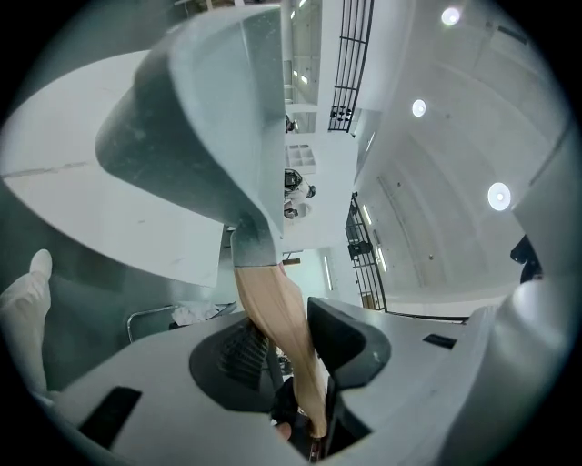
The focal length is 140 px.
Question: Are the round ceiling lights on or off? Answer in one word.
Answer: On

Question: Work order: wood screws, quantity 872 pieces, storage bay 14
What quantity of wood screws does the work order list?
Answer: 872 pieces

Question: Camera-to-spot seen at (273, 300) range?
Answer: 0.08 meters.

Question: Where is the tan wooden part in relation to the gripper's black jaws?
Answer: The tan wooden part is between the two black jaws.

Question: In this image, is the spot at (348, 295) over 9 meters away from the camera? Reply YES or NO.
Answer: NO.

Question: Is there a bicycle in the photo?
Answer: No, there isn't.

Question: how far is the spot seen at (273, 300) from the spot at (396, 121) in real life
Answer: 6.49 meters.

